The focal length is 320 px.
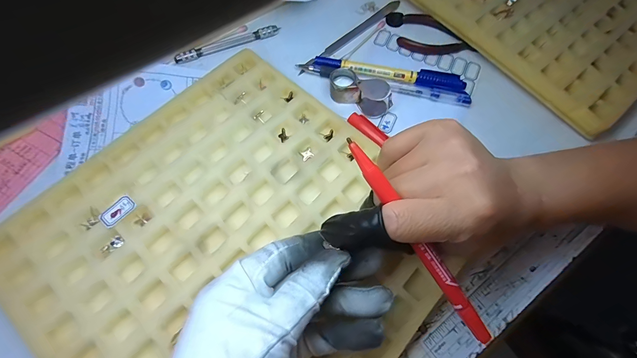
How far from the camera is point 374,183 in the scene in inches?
6.49

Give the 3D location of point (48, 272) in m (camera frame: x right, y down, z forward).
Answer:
(-0.184, 0.064, 0.216)

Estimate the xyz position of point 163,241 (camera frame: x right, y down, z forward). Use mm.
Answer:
(-113, 45, 230)

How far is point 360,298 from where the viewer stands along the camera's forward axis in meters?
0.177

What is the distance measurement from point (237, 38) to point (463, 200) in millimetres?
270

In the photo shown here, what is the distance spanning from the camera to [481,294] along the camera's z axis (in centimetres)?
23.1

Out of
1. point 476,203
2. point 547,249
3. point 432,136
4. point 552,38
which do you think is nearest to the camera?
point 476,203

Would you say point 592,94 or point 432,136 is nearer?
point 432,136

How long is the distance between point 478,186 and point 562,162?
10.6 centimetres

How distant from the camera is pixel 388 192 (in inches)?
6.47

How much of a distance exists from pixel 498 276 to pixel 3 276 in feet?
1.122

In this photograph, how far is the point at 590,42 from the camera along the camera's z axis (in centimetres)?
30.8

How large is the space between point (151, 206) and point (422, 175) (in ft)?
0.623

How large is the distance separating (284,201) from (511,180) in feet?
0.490

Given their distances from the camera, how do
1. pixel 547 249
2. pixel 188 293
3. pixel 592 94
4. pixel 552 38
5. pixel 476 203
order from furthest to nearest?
pixel 552 38 > pixel 592 94 > pixel 547 249 > pixel 188 293 > pixel 476 203

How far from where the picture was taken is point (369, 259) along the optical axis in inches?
7.28

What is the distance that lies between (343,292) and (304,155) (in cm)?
11.9

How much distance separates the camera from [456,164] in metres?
0.159

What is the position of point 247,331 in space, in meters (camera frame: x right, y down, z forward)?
(-0.031, 0.068, 0.140)

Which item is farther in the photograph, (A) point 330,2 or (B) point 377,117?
(A) point 330,2

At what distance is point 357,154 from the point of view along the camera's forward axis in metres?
0.165

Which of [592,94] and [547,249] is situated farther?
[592,94]

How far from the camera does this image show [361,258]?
184 millimetres
